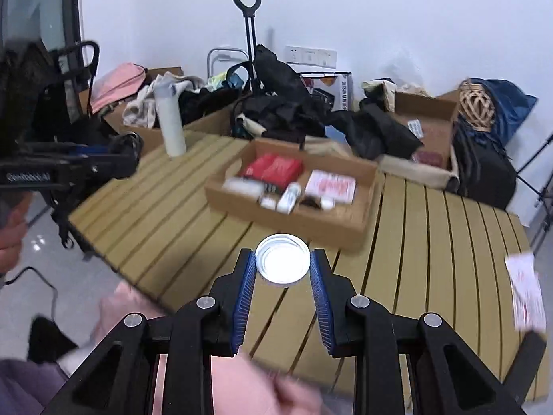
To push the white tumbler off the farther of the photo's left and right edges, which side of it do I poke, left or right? left
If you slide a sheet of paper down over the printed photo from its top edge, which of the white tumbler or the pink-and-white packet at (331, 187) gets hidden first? the white tumbler
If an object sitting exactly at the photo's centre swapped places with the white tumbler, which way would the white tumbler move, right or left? right
